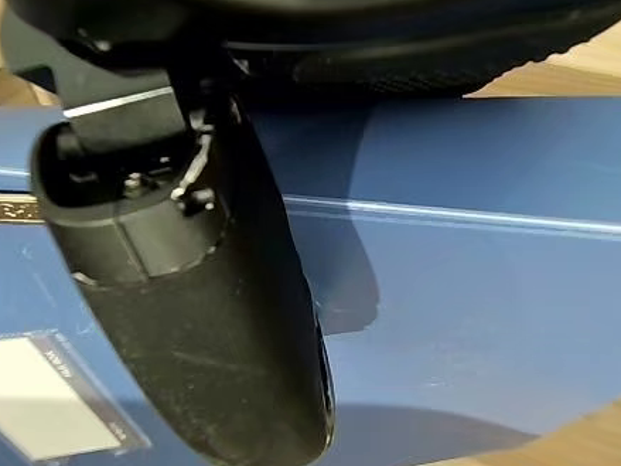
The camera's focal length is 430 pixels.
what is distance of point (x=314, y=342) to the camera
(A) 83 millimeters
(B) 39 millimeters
(A)
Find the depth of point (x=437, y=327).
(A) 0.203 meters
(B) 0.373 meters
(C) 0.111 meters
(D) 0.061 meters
(C)
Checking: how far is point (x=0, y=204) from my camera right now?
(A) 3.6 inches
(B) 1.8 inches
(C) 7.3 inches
(A)
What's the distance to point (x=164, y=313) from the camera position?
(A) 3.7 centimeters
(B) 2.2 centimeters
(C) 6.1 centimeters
(C)
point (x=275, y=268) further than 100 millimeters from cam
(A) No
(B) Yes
(A)
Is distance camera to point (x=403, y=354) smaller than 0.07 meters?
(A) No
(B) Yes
(A)
